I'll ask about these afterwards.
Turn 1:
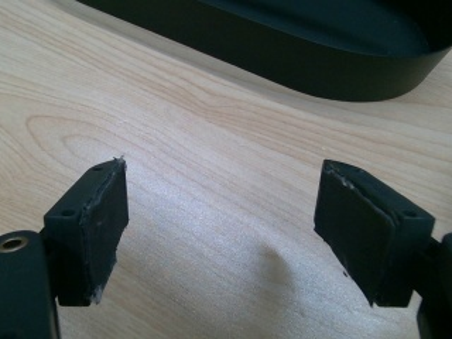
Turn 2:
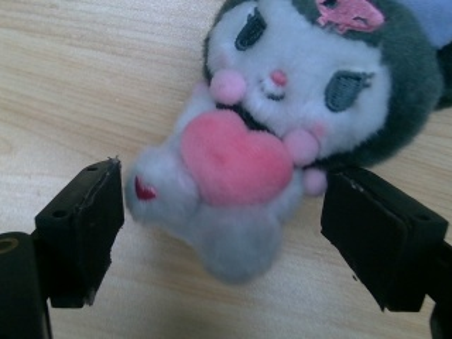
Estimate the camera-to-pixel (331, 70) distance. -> 8.9cm
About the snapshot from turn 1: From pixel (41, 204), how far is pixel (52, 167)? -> 1.8cm
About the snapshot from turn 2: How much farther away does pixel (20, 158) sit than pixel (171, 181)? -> 4.1cm
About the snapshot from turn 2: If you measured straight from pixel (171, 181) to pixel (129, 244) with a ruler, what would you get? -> 6.2cm
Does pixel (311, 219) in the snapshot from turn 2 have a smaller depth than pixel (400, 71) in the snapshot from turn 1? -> yes
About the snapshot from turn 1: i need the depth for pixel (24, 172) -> 11.9cm
